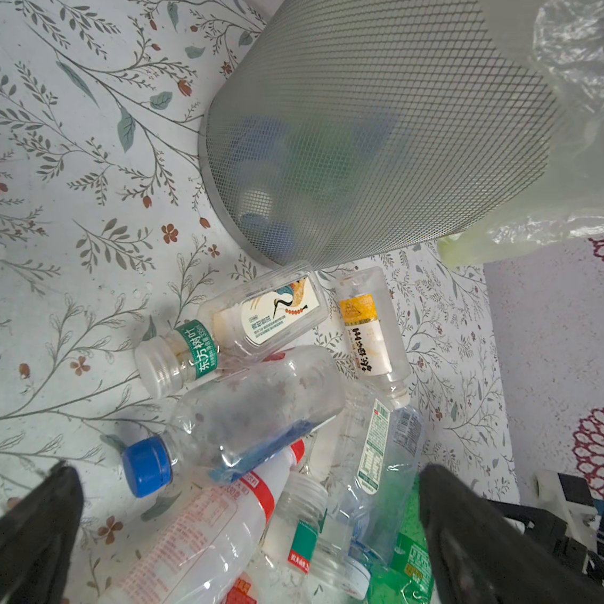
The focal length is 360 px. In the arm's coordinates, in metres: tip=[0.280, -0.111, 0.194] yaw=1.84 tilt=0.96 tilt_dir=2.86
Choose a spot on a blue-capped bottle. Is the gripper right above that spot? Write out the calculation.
Blue-capped bottle: at (249, 414)
Spot straight below the gripper: (79, 438)
Gap right in the picture ≈ 0.094 m
Gap up in the picture ≈ 0.013 m
Picture right, in the arm's axes = (cos(yaw), sin(yaw)) = (cos(1.84), sin(1.84)) = (-0.266, 0.964)
Picture up, in the arm's axes = (-sin(yaw), cos(yaw)) = (-0.964, -0.266)
Move = gap right · picture right + gap up · picture up = 0.094 · (-0.266, 0.964) + 0.013 · (-0.964, -0.266) = (-0.038, 0.087) m
New position = tip + move = (0.280, -0.111) + (-0.038, 0.087) = (0.242, -0.024) m
Length of the move = √((-0.038)² + 0.087²) = 0.095 m
Lined up (within 0.02 m)? 0.095 ≥ 0.02, so no
